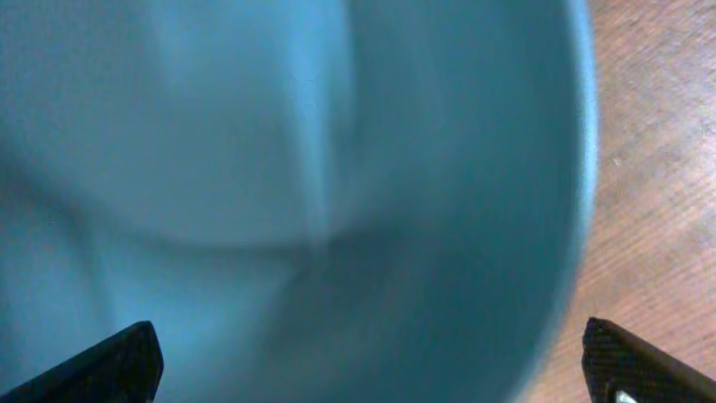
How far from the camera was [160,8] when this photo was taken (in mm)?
107

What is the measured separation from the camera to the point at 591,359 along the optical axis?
0.088 metres

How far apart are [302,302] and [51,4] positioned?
10.9cm

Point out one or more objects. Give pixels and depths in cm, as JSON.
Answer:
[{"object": "blue bowl", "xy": [275, 152], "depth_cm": 11.8}]

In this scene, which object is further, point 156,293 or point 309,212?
point 156,293

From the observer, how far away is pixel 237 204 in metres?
0.127

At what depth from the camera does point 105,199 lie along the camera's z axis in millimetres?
134

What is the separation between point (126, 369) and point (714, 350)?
143 millimetres

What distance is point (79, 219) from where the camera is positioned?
138mm

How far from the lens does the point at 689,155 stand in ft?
0.307

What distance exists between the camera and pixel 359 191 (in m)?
0.116

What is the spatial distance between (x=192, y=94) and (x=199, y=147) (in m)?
0.015

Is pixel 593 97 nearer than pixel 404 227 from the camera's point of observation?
Yes

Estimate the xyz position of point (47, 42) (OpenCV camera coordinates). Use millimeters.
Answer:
(-86, -44, 116)

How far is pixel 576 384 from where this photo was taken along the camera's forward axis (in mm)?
126

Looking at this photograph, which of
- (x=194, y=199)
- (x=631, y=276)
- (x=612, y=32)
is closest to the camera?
(x=612, y=32)

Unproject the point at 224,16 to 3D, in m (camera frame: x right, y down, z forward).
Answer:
(-0.034, -0.046, 0.105)
